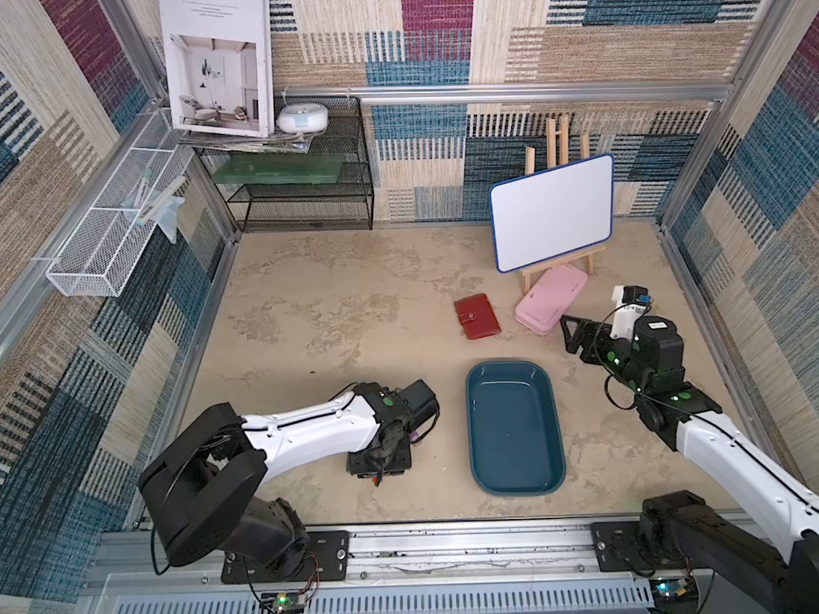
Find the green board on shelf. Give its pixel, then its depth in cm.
(236, 168), 101.8 cm
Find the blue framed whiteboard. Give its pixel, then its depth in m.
(561, 212), 0.954 m
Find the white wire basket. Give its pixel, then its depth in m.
(99, 257), 0.718 m
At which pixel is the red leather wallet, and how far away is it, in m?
(479, 319), 1.031 m
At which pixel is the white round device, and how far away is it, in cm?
(293, 118), 86.9 cm
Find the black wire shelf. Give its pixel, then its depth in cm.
(345, 205), 121.6 cm
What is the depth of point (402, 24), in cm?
86.4
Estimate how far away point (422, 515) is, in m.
0.793
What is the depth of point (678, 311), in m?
1.070
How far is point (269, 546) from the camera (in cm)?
60.5
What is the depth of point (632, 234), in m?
1.222
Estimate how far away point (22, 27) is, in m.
0.638
